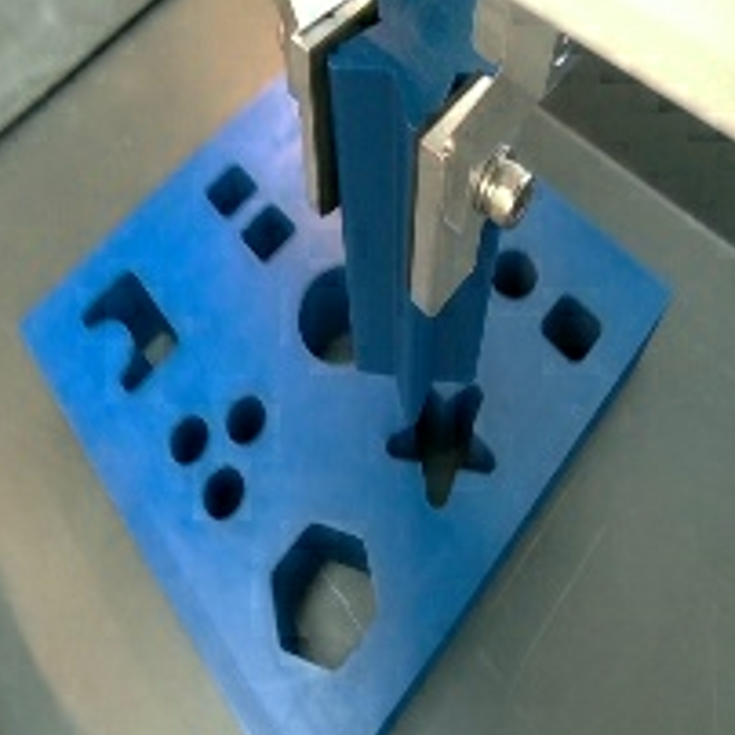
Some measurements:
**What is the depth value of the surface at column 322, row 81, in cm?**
13.0 cm

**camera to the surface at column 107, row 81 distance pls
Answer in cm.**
41.9 cm

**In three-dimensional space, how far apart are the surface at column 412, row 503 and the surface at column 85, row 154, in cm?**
31.1 cm

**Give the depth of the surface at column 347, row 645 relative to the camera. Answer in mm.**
266 mm

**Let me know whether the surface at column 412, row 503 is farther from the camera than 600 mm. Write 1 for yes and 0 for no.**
0

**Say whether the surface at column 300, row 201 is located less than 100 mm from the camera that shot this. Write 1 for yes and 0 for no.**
0

